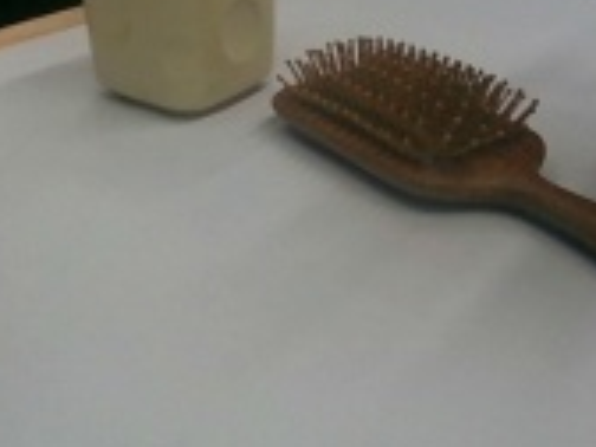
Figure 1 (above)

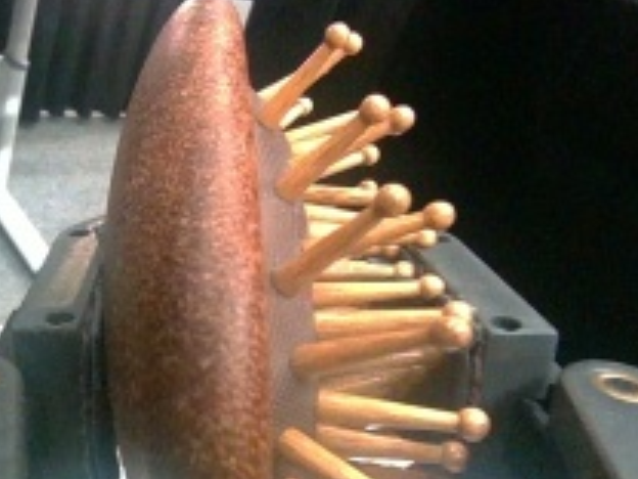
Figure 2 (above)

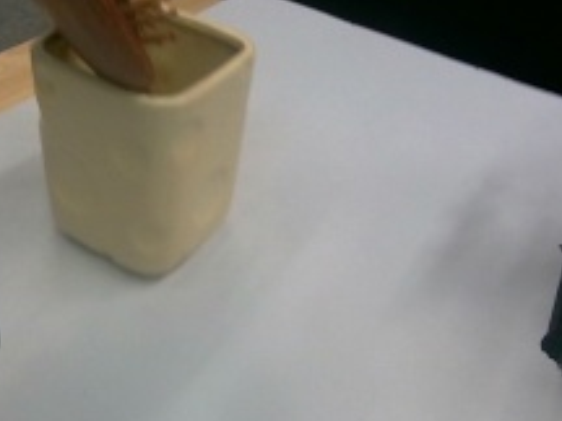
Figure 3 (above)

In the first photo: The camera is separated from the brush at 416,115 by 34.5 cm.
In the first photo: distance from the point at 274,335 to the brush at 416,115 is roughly 13.8 cm
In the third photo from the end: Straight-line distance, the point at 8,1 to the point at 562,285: 237.7 cm.
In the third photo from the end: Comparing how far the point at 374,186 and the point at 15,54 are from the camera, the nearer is the point at 374,186.
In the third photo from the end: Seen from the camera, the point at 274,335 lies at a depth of 25.6 cm.
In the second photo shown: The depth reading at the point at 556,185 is 121.3 cm.
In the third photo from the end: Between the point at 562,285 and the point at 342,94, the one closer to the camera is the point at 562,285.
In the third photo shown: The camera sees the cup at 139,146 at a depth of 23.1 cm.
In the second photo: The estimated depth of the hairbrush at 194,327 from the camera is 6.8 cm.
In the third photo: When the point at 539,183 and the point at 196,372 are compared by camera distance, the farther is the point at 539,183.
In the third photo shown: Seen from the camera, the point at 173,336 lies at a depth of 26.8 cm.
